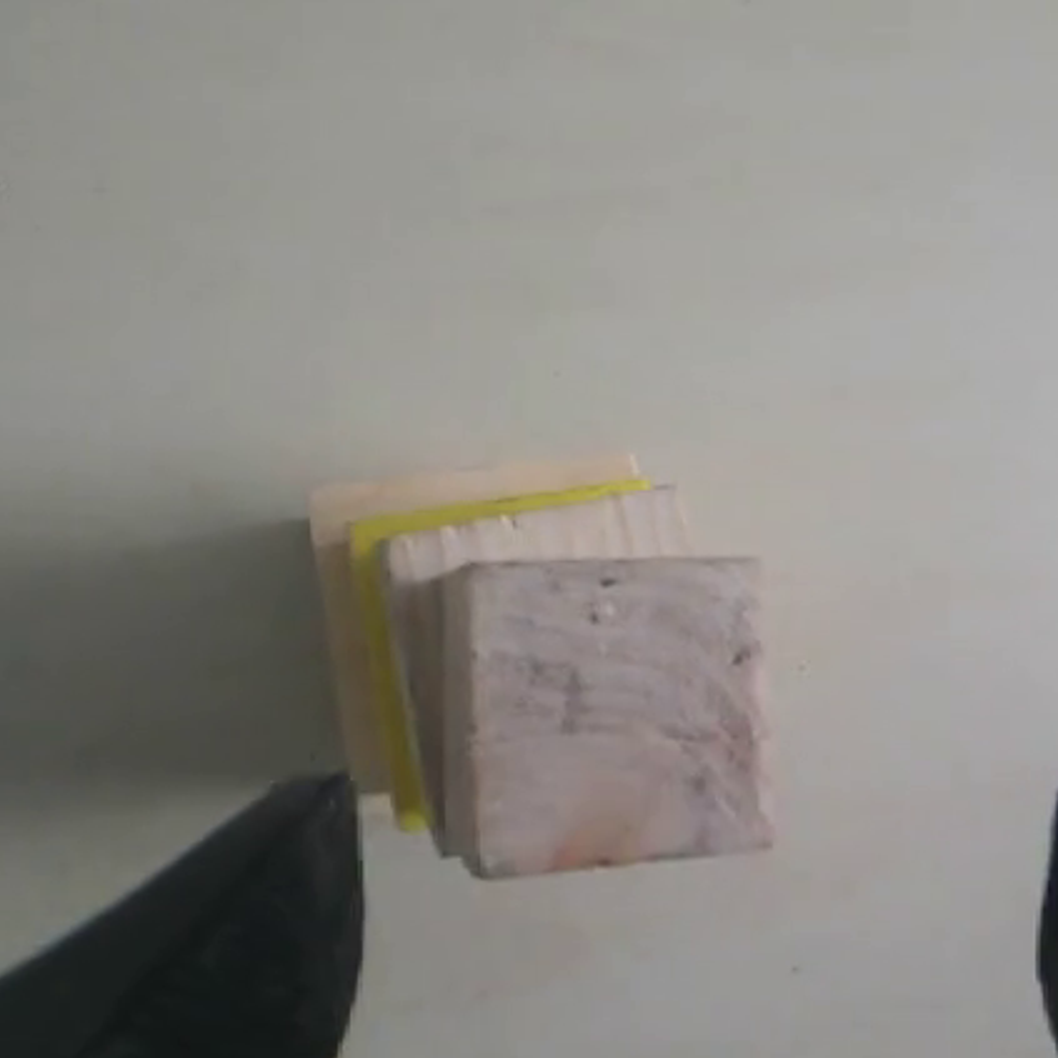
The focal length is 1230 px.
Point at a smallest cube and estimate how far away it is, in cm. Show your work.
Location: (601, 676)
Edges: (594, 560), (610, 865)
Apparent span = sqrt((610 - 594)**2 + (865 - 560)**2) = 305 px
Real span ~ 3.8 cm
Distance = focal length * real span / apparent span = 1230 * 3.8 / 305 = 15.3 cm
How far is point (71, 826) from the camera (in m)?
0.34
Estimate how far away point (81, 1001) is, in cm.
7.7
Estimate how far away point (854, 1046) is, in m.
0.40
